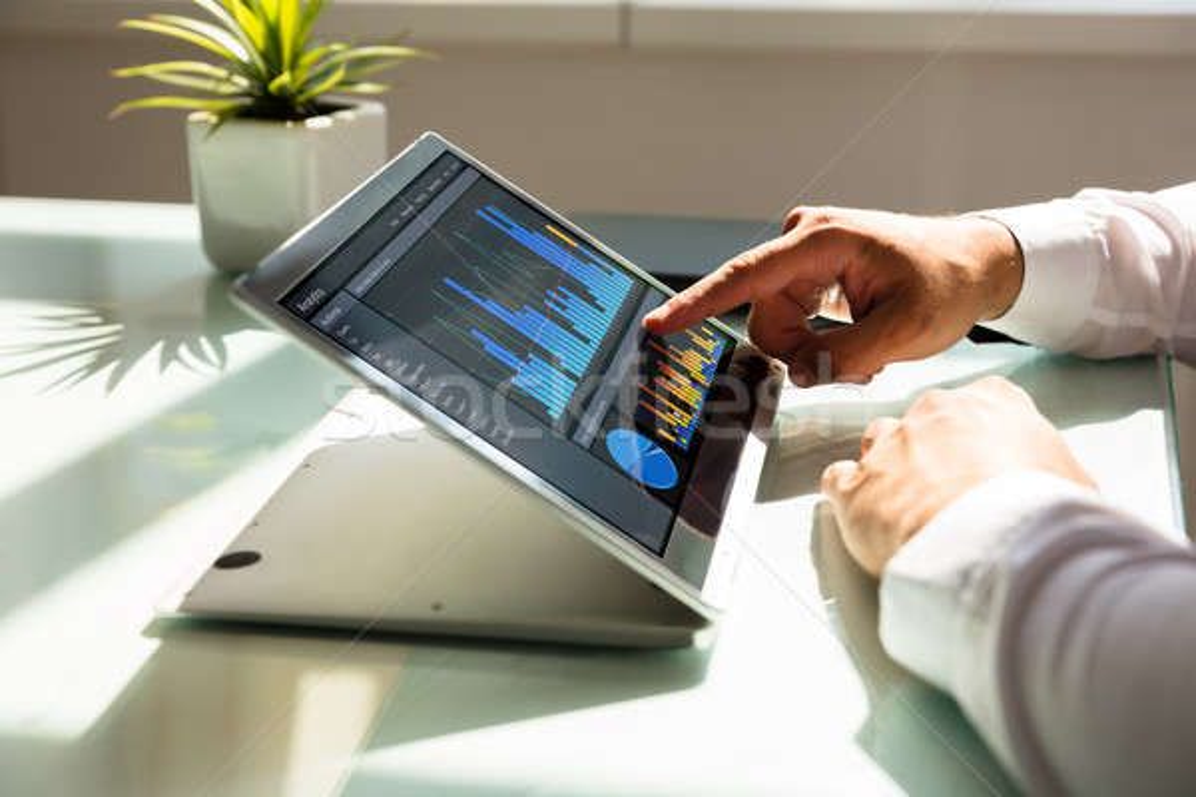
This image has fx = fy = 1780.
3D dist the laptop located at (x=503, y=427) to the white ceramic planter located at (x=276, y=176) = 423 millimetres
sensor-to-shirt cuff located at (x=963, y=586) distance = 591 millimetres
distance from pixel (x=417, y=487) to the shirt cuff located at (x=963, y=586) = 239 millimetres
point-to-point distance pixel (x=44, y=429)–pixel (x=497, y=676) = 288 millimetres
farther of the laptop and pixel (x=44, y=429) = Pixel (x=44, y=429)
the white ceramic planter camera distance = 1015 millimetres
pixel (x=417, y=487) range from camera = 726 millimetres
pixel (x=497, y=676) depth = 619 millimetres
